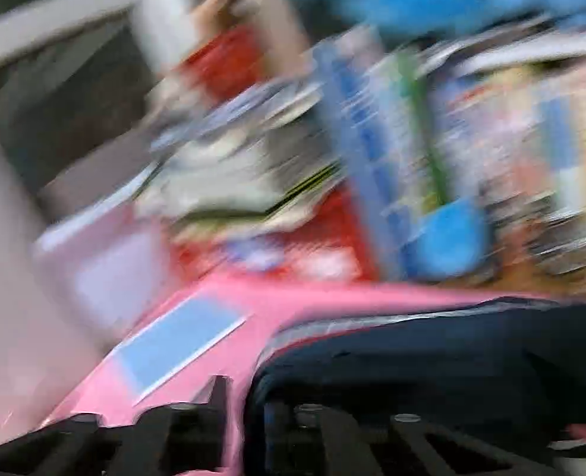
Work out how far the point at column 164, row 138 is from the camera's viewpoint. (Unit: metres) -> 0.583
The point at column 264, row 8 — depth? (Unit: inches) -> 17.5
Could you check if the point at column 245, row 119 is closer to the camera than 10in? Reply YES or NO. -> NO
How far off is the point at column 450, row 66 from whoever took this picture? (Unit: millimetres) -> 396
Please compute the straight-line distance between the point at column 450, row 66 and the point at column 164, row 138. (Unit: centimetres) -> 37.8
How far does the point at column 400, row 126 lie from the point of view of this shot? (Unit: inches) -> 17.5
